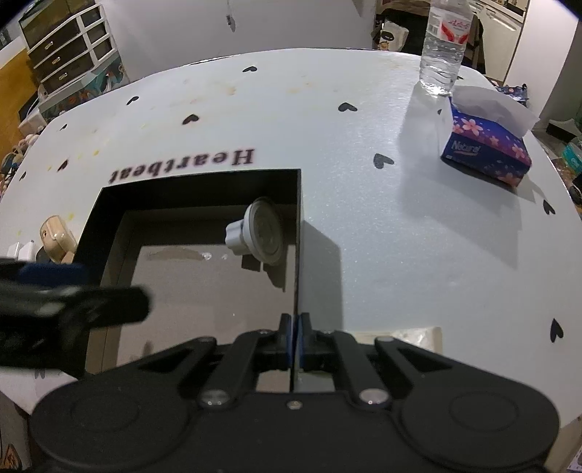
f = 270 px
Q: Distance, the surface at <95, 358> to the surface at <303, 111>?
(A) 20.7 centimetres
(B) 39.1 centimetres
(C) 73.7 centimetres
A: B
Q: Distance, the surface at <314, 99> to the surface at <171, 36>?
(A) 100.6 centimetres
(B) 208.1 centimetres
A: A
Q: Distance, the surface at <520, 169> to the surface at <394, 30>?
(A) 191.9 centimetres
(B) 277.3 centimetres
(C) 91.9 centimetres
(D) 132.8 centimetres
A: C
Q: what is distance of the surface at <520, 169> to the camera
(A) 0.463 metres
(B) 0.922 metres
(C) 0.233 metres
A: C
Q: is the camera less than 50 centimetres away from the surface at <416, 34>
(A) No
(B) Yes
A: A
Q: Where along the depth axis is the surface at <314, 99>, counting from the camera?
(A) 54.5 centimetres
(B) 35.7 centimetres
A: B
